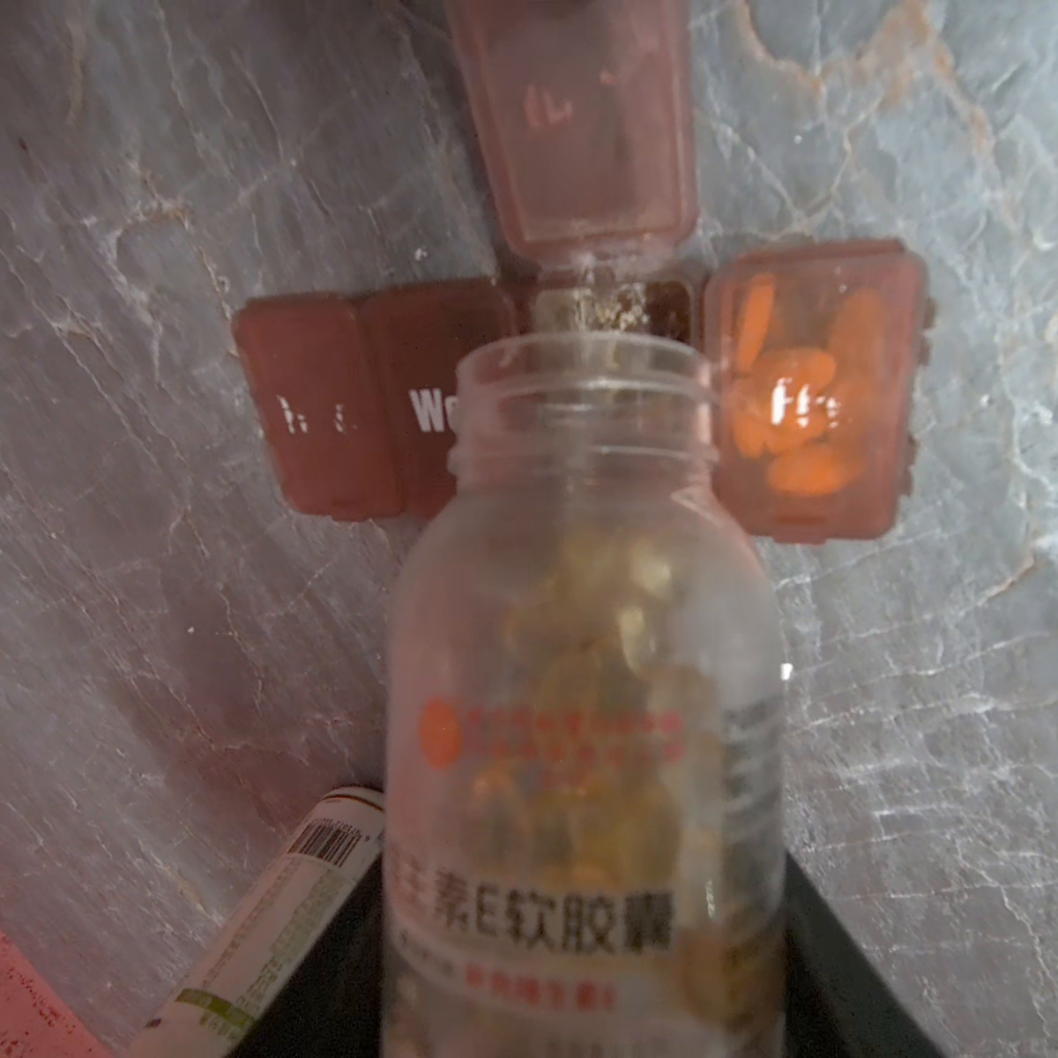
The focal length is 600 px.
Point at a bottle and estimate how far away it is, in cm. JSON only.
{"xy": [583, 897], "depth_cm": 5.5}
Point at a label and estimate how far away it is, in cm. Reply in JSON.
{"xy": [271, 931], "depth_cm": 15.8}
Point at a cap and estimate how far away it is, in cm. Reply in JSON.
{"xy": [818, 314], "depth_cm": 8.0}
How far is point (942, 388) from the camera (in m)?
0.10
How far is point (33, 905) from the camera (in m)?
0.36
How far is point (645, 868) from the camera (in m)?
0.06
